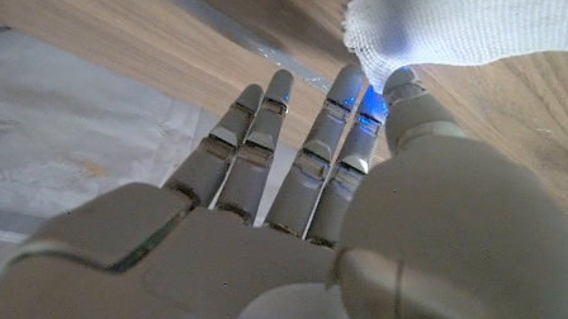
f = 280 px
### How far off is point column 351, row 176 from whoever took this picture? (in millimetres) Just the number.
124

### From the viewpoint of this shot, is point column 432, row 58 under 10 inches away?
Yes.

